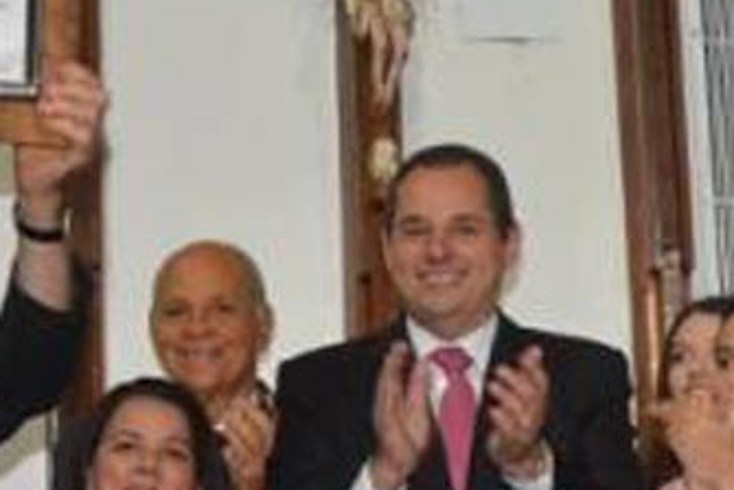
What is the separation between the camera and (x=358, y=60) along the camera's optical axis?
5178 mm

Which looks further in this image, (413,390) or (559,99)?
(559,99)

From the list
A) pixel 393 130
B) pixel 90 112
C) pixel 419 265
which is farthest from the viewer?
pixel 393 130

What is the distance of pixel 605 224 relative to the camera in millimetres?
5434

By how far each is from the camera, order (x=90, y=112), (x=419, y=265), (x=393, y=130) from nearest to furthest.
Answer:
(x=90, y=112), (x=419, y=265), (x=393, y=130)

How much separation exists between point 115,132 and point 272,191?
1.06 feet

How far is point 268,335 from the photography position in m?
4.20

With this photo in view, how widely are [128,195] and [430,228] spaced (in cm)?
180

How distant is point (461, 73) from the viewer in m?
5.42

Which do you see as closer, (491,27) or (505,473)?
(505,473)

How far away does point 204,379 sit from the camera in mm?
3998

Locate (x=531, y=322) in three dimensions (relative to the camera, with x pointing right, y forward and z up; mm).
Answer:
(321, 5365, -152)

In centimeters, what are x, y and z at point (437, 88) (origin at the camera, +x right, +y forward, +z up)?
(14, 539, 31)

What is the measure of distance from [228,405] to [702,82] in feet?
6.21

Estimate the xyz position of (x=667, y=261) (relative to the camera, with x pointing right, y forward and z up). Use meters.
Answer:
(0.58, 5.34, -0.03)

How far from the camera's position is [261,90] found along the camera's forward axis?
5308 mm

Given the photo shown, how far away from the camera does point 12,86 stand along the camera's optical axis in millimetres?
2987

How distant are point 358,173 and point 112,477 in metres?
1.83

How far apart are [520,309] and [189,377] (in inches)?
57.7

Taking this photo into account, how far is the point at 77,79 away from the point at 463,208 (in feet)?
2.26

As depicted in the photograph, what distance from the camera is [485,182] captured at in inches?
139

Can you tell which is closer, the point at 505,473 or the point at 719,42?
the point at 505,473

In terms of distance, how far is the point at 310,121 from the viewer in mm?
5311
